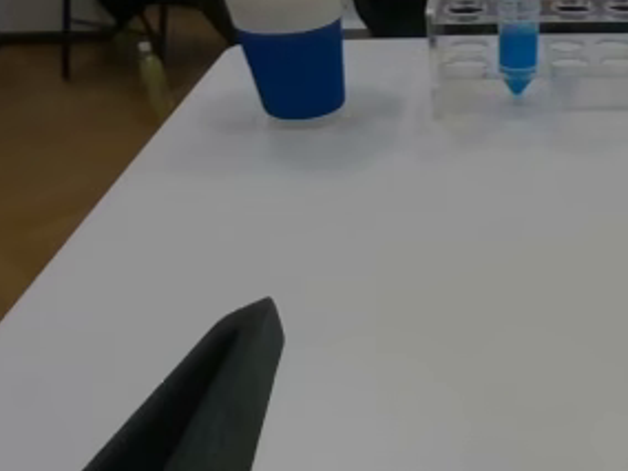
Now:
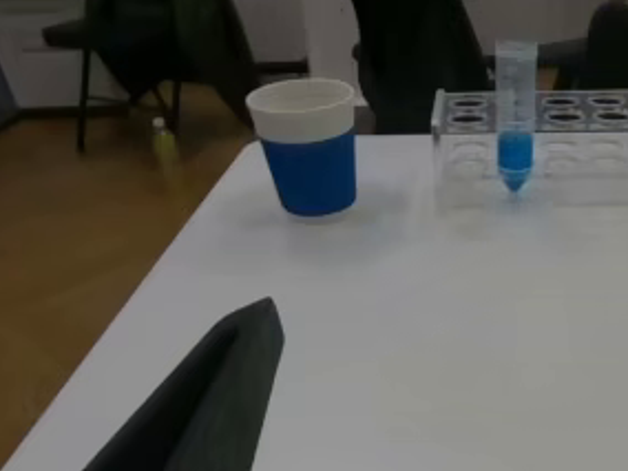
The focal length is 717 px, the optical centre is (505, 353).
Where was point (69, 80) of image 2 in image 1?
[51, 3]
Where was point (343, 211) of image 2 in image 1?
[331, 114]
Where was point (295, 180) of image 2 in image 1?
[277, 79]
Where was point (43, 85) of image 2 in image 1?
[23, 8]
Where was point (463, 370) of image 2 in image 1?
[460, 279]
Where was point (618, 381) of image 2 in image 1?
out of view
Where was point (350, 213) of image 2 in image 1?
[338, 116]
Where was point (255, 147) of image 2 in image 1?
[236, 49]
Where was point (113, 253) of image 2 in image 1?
[102, 184]
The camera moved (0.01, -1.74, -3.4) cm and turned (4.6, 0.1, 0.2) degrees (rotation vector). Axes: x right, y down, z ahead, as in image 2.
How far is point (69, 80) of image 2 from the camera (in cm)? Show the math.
Match in image 1: (51, 3)
Lens distortion: too large to triangulate
Depth by eye: about 280.2 cm
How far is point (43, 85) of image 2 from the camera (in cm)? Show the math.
Match in image 1: (23, 8)
Lens distortion: too large to triangulate
Depth by eye: about 279.5 cm
